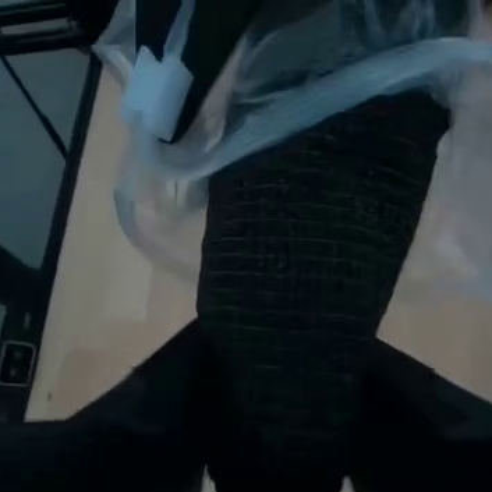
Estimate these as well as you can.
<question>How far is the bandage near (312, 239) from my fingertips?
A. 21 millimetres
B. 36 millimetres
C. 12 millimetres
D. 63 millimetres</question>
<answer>B.</answer>
